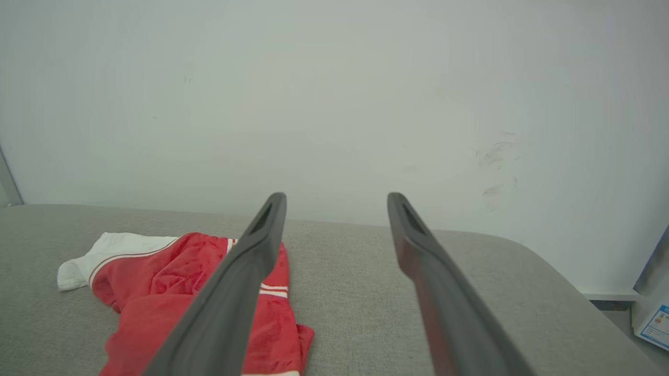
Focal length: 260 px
### Pick the farther one: the spot at 427,88 or the spot at 532,322. Format: JSON
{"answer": "spot at 427,88"}

### Tell me the distance between the spot at 67,235 and the garment at 157,282. Measure in cm. Format: JSON
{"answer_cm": 30}

### depth of the spot at 160,69
Measure in cm. Format: JSON
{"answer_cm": 59}

### For this image, determine the depth of the garment at 157,282. Measure in cm. Format: JSON
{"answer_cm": 25}

### Estimate the distance between the camera and the spot at 76,267. Measure in cm. Format: JSON
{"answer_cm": 29}

### What's the range from the camera to the spot at 67,235 in cm? Format: JSON
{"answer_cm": 39}

### Now find how far the spot at 439,63 is from the spot at 76,267. Measure in cm. Format: JSON
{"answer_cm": 69}

### Is the spot at 439,63 nearer to the point the photo was taken from than the spot at 267,345? Format: JSON
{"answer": false}

